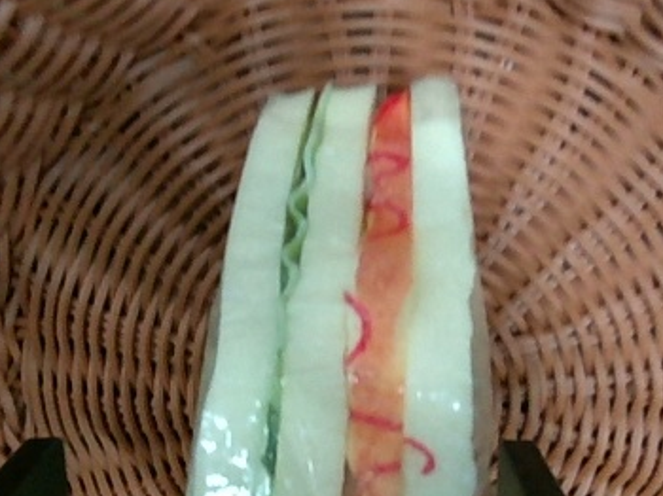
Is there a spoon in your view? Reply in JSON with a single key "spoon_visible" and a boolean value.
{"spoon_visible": false}
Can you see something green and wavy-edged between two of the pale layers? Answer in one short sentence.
Yes, a green wavy-edged layer is visible between two of the pale layers.
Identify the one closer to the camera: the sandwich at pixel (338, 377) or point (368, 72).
the sandwich at pixel (338, 377)
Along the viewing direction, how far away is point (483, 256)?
0.195 m
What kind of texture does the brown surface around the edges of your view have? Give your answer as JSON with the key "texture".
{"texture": "woven"}
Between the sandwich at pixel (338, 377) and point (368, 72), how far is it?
0.084 m
